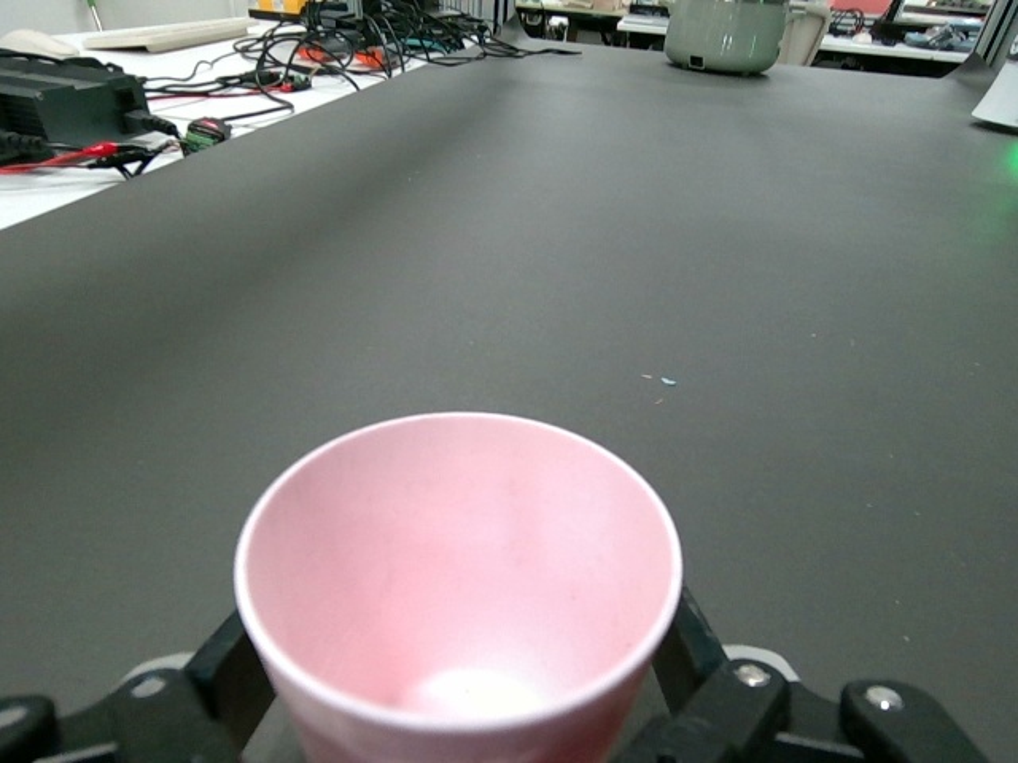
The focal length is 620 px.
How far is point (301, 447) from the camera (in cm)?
24.2
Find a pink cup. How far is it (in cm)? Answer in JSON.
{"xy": [457, 580], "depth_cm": 16.0}
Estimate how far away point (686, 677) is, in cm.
12.2
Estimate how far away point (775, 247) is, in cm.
46.1
